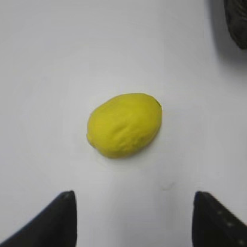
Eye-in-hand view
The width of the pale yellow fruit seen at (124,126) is 3.3in.
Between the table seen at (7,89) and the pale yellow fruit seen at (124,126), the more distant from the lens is the table.
